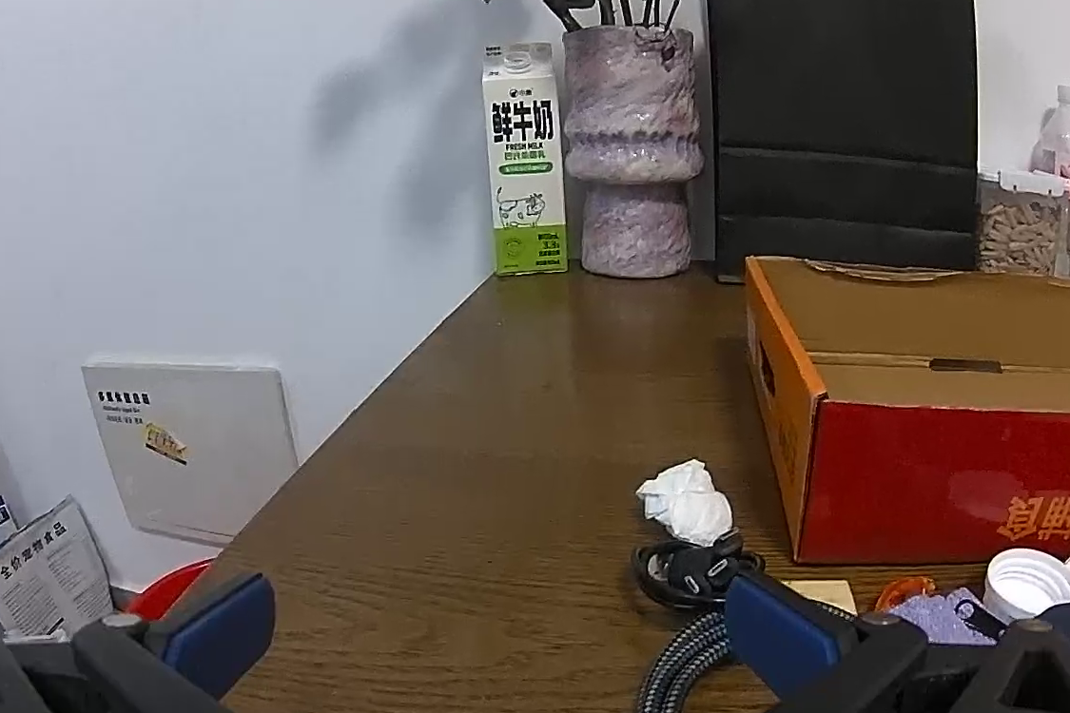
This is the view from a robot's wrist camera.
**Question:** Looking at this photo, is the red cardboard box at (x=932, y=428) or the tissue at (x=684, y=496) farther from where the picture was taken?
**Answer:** I'd go with the tissue.

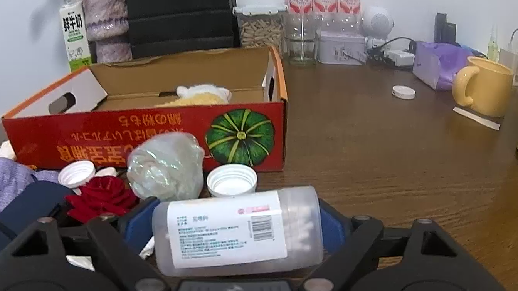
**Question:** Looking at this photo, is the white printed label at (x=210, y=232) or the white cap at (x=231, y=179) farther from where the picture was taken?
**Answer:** I'd go with the white cap.

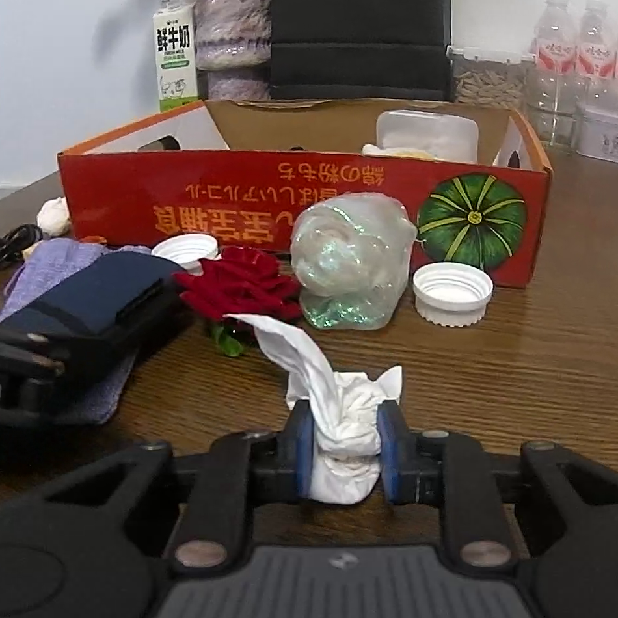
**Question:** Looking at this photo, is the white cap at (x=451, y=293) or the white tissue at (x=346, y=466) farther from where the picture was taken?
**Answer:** I'd go with the white cap.

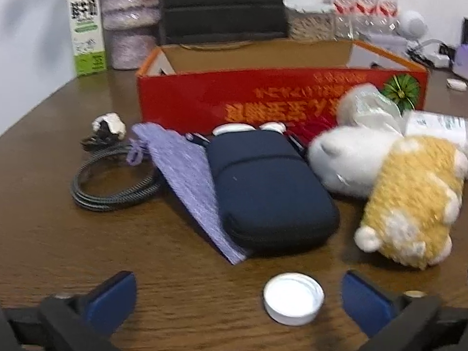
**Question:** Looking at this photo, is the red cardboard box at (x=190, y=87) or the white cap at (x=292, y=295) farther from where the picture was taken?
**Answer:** I'd go with the red cardboard box.

